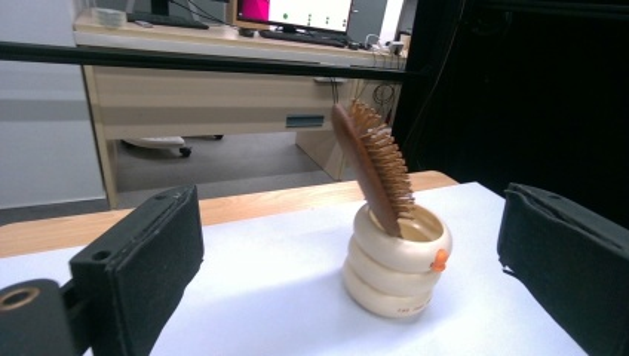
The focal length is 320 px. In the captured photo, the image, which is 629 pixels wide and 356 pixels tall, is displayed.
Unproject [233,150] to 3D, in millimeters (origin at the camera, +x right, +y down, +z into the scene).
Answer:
(-525, -177, 2078)

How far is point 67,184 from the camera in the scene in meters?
1.268

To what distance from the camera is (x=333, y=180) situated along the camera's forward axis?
1930 mm

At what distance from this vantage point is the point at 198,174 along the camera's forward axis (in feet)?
5.761

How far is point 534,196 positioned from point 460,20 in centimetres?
150.0

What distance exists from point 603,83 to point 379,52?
95.1cm

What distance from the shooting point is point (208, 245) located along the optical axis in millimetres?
403

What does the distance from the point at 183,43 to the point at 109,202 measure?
2.423ft

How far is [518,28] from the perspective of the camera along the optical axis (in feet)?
4.228

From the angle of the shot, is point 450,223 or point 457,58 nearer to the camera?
point 450,223

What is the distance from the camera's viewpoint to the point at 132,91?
1.239 m

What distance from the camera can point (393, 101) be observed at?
182.0 cm

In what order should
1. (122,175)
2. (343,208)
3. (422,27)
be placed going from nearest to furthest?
(343,208) < (422,27) < (122,175)

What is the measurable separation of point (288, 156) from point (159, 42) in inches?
43.43

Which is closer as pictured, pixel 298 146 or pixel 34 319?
pixel 34 319

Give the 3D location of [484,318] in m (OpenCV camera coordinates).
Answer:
(0.191, 0.159, 0.361)

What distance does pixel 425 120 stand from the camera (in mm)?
1490

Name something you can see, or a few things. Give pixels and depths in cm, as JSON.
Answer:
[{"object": "cream ringed cup", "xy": [396, 270], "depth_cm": 31.5}, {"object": "desk", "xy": [224, 97], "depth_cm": 141.2}, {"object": "brown wooden hairbrush", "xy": [371, 169], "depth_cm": 25.9}]
